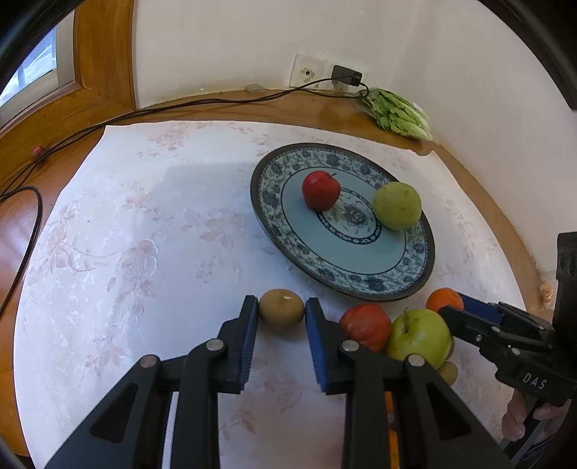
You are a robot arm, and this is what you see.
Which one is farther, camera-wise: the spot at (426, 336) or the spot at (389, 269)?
spot at (389, 269)
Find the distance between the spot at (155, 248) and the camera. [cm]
13.6
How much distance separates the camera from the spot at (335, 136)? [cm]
29.7
